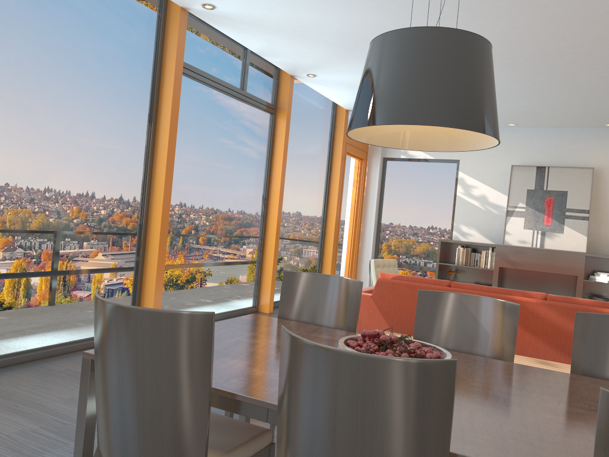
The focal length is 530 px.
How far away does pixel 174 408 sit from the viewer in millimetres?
1540

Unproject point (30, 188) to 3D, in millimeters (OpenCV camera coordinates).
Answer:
(-2042, -261, 3932)

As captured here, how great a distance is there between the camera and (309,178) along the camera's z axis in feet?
26.7

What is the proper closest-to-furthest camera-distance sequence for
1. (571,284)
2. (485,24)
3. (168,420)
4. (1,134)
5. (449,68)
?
(168,420) < (449,68) < (1,134) < (485,24) < (571,284)

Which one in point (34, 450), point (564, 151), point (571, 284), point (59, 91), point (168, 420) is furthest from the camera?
point (564, 151)

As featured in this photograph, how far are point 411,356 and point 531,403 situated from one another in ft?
1.38

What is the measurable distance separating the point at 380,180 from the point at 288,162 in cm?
293

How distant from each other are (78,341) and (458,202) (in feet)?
22.2

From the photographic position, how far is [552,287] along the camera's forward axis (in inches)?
312

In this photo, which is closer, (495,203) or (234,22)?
(234,22)

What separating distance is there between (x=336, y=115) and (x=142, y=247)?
186 inches

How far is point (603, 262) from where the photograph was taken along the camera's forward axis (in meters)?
8.09

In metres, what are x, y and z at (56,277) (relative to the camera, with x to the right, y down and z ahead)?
(-1.98, 0.43, 4.20)

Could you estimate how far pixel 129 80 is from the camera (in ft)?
15.4

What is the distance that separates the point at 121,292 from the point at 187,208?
117 centimetres

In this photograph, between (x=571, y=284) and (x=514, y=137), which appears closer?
(x=571, y=284)

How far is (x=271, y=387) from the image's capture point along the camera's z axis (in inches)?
66.9

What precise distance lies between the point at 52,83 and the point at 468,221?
7077mm

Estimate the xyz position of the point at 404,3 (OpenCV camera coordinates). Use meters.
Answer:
(0.83, -1.85, 4.42)

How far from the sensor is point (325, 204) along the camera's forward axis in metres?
8.71

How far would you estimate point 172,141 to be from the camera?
5.00 metres

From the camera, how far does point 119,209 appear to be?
473cm

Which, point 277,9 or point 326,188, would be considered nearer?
point 277,9
